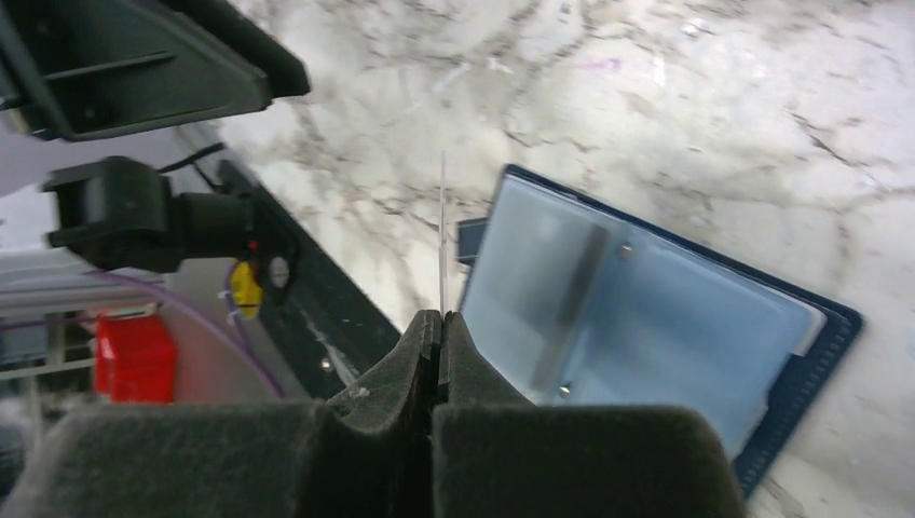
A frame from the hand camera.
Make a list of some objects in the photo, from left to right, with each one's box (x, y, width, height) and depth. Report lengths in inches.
red plastic object: [94, 315, 83, 88]; 26.1 in
blue plastic case: [458, 165, 404, 330]; 8.1 in

